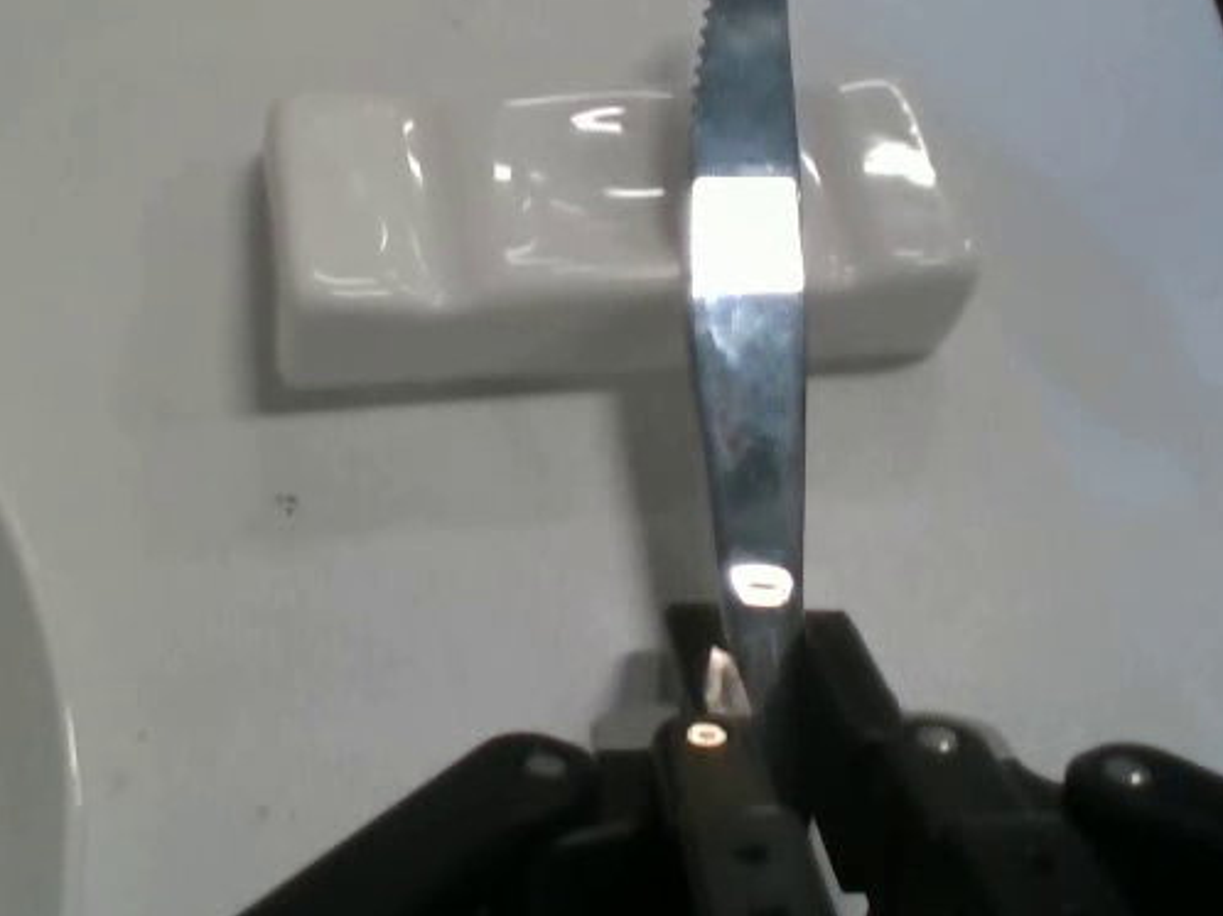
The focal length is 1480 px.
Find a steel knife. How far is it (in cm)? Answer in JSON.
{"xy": [745, 332], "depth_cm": 19.0}
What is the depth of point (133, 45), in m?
0.226
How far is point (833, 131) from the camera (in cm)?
21.5
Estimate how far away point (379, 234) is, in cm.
20.0
